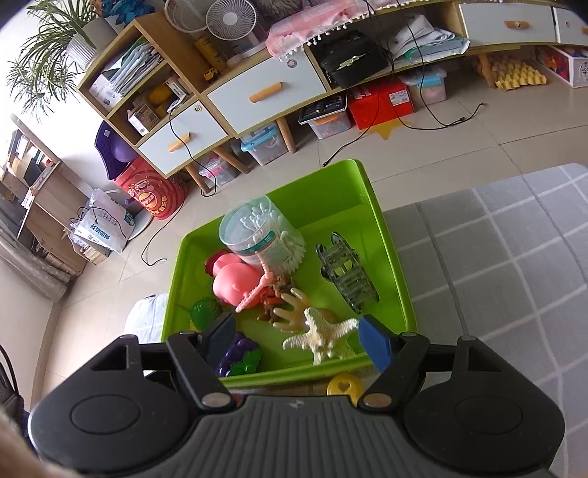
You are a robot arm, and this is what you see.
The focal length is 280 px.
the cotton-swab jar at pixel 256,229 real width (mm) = 62
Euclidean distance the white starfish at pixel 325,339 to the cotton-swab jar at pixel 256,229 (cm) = 12.1
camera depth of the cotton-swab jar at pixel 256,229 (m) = 0.261
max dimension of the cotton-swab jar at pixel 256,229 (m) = 0.094
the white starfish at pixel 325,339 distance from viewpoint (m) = 0.210
